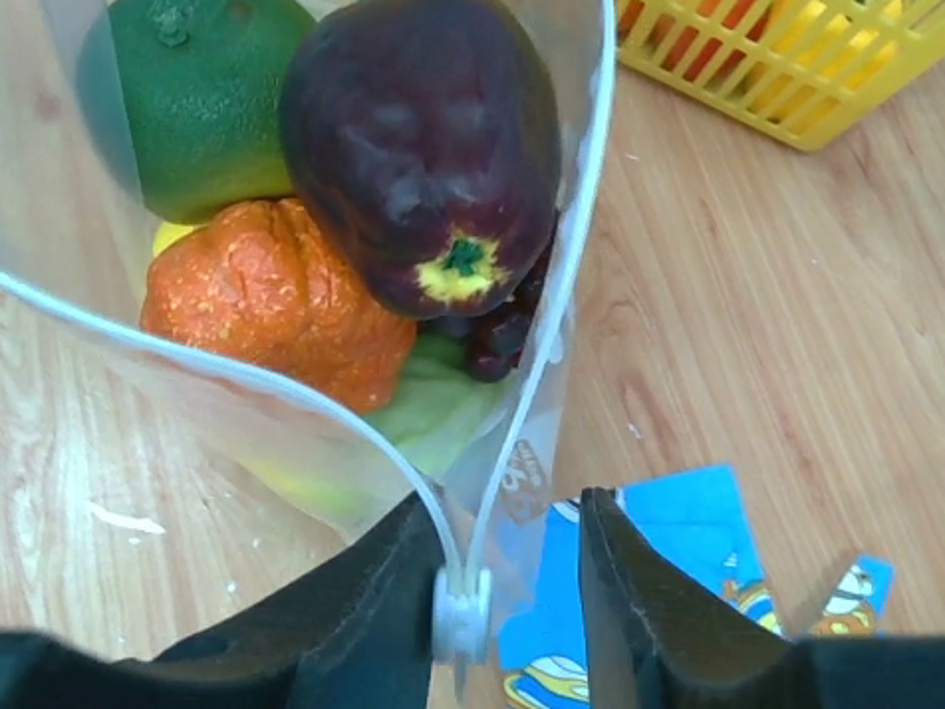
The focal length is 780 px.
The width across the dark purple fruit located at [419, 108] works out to 6.7 cm.
